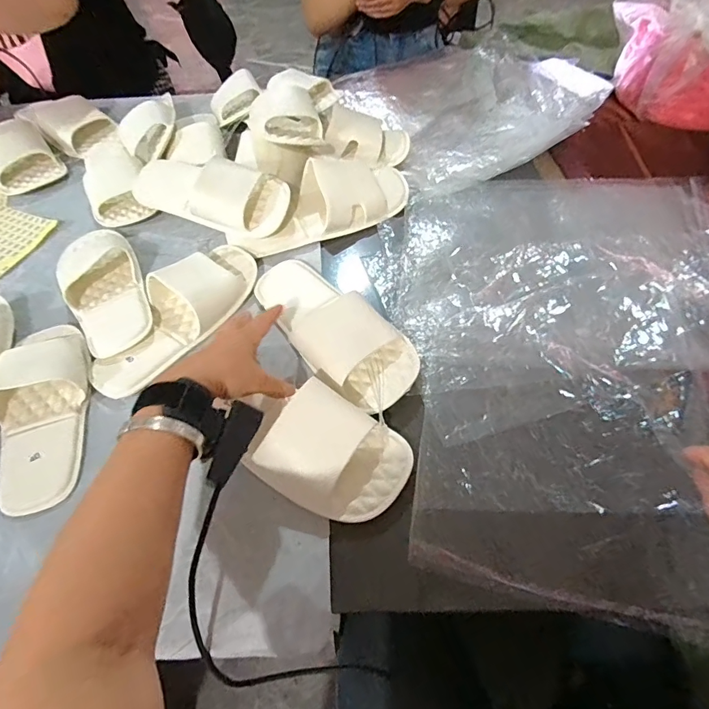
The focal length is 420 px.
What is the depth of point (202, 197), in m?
0.560
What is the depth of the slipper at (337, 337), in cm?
49.6
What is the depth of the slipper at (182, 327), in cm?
51.0
